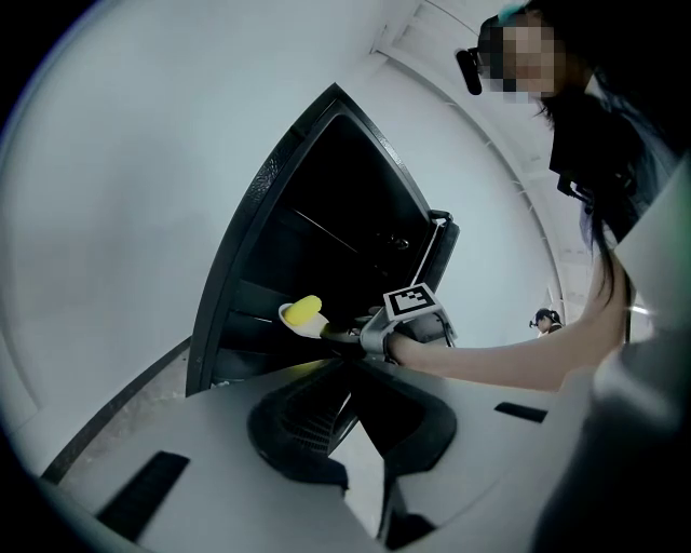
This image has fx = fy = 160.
Say how much deeper the spot at pixel (382, 273) sits than the spot at pixel (261, 194). (Unit: cm) Round it. Use a full sentence.
The depth gap between the spot at pixel (261, 194) and the farther spot at pixel (382, 273) is 28 centimeters.
camera to the spot at pixel (242, 248) distance pls
(Unit: cm) Round it. Use a full sentence.
By my estimate, the spot at pixel (242, 248) is 16 centimeters from the camera.
Out of the spot at pixel (428, 300) and the spot at pixel (438, 359), which is closer in? Use a full sentence.
Between the spot at pixel (428, 300) and the spot at pixel (438, 359), the one closer to the camera is the spot at pixel (438, 359).
depth of the spot at pixel (403, 317)
(Unit: cm) Round it. Use a full sentence.
The image puts the spot at pixel (403, 317) at a depth of 18 centimeters.
